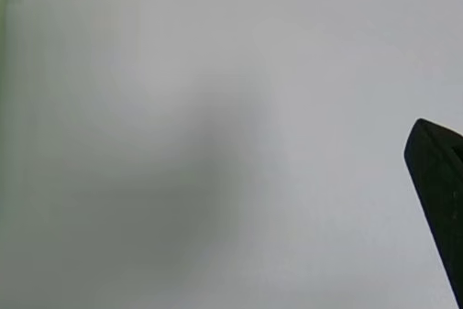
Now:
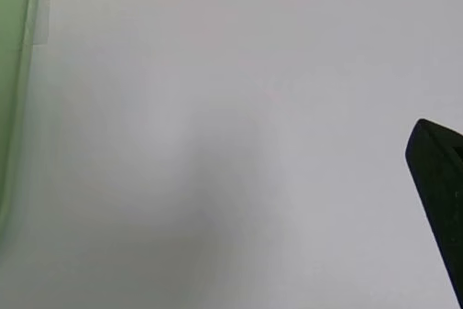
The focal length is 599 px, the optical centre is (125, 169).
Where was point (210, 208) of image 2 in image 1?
[202, 184]
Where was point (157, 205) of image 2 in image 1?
[146, 182]
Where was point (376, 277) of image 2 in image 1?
[376, 255]
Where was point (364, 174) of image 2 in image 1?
[366, 145]
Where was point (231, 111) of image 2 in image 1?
[224, 77]
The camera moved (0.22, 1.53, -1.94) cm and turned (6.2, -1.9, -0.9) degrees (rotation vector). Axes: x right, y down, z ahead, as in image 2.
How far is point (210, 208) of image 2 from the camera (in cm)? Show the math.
Match in image 1: (202, 184)
Lens distortion: small
Without the rotation = (202, 184) rotated by (-6.2, 1.9, 0.9) degrees = (222, 251)
Shift in y = 251 − 208 = 43 px
Pixels from centre = 251 − 169 = 82 px
Depth = (focal length × move down − pixels from centre × move ahead) / shift = (599 × 1.53 − 82 × (-1.94)) / 43 = (916.47 − (-159.08)) / 43 = 1075.55 / 43 = 25.0 cm
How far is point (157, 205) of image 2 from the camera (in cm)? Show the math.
Match in image 1: (146, 182)
Lens distortion: small
Without the rotation = (146, 182) rotated by (-6.2, 1.9, 0.9) degrees = (165, 248)
Shift in y = 248 − 205 = 43 px
Pixels from centre = 248 − 169 = 79 px
Depth = (focal length × move down − pixels from centre × move ahead) / shift = (599 × 1.53 − 79 × (-1.94)) / 43 = (916.47 − (-153.26)) / 43 = 1069.73 / 43 = 24.9 cm
